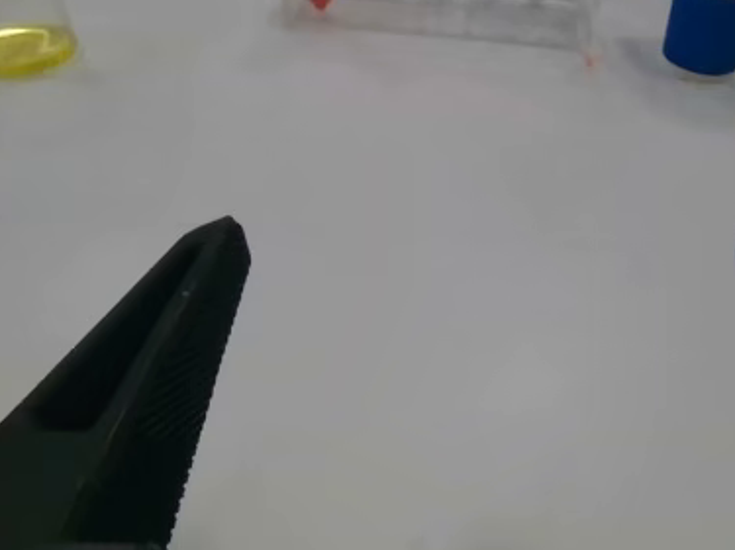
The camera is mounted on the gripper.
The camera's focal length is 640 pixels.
Question: What's the range from the camera to the surface at (543, 327)? [cm] Answer in a sentence.
Answer: From the lens, the surface at (543, 327) is about 28.9 cm away.

Question: What depth does the camera see the surface at (381, 98) at? [cm] Answer in a sentence.
Answer: Seen from the camera, the surface at (381, 98) lies at a depth of 43.5 cm.

Question: Guess how far the surface at (430, 130) is from the lens. [cm] Tell me briefly.
Answer: The depth of the surface at (430, 130) is 40.8 cm.

Question: i need the depth for the surface at (524, 376)
[cm] Answer in a sentence.
Answer: In this image, the depth of the surface at (524, 376) is roughly 27.0 cm.

Question: Report the point-to-point distance between the surface at (381, 98) and the surface at (430, 130). [cm] Answer in a sentence.
Answer: The vector from the surface at (381, 98) to the surface at (430, 130) has a length of 4.9 cm.

Question: If you measured straight from the surface at (57, 177) to the surface at (424, 359) with a ruler, what would you get? [cm] Answer in a sentence.
Answer: As the crow flies, the surface at (57, 177) to the surface at (424, 359) is 23.2 cm.

